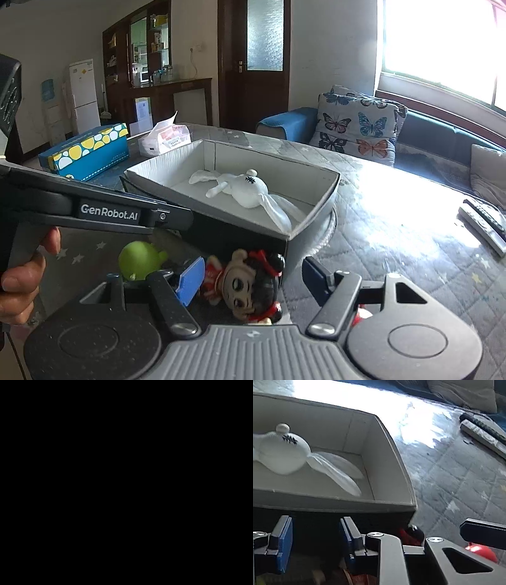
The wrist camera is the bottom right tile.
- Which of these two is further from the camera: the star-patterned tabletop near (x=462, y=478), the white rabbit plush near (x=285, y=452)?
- the star-patterned tabletop
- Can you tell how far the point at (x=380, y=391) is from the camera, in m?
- 0.640 m
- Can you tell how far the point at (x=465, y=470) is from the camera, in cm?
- 47.6 cm
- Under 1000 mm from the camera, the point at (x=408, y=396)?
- yes
